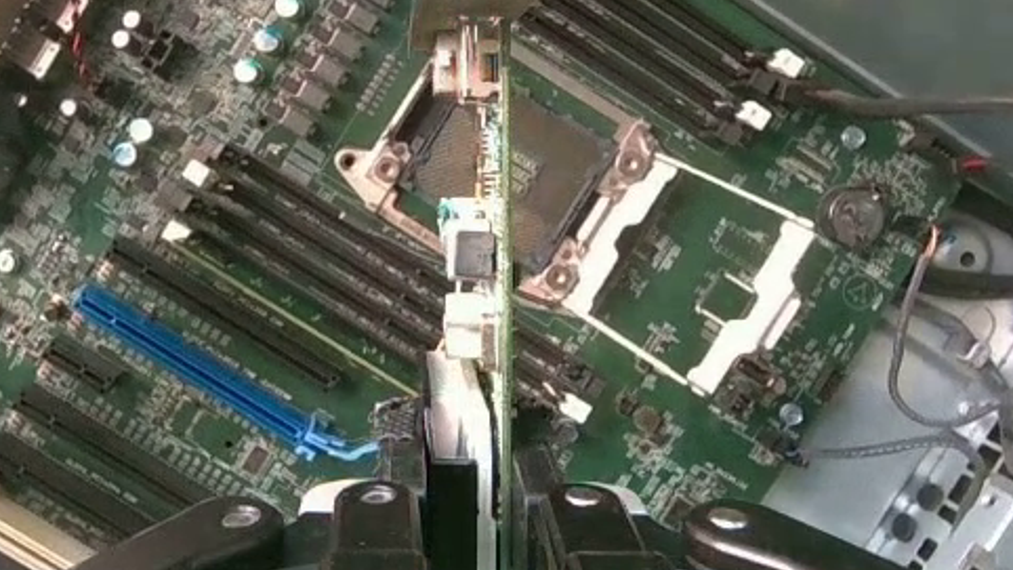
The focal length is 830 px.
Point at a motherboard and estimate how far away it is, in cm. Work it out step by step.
Position in the image: (192, 312)
Endpoints: (22, 100), (765, 488)
Apparent size = √((765 - 22)² + (488 - 100)²) = 838 px
Actual size ≈ 29.5 cm
Distance from the camera = focal length × actual size / apparent size = 830 × 29.5 / 838 = 29.2 cm
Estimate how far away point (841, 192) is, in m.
0.287
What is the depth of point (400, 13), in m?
0.286
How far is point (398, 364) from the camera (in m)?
0.289
